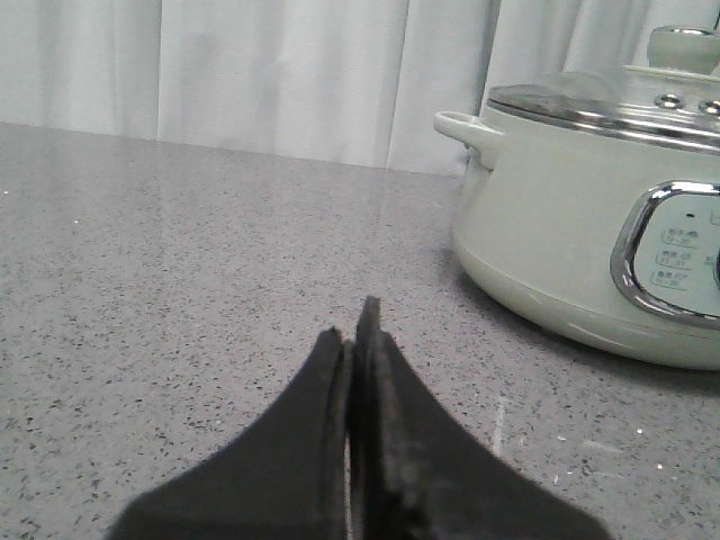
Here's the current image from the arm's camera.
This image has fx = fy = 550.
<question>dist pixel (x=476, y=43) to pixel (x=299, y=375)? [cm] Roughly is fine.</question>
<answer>approximately 70 centimeters</answer>
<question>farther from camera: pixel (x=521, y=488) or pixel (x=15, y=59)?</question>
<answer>pixel (x=15, y=59)</answer>
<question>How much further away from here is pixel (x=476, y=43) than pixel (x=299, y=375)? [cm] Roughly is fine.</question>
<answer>approximately 62 centimeters</answer>
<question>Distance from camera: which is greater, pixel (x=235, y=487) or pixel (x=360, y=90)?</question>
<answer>pixel (x=360, y=90)</answer>
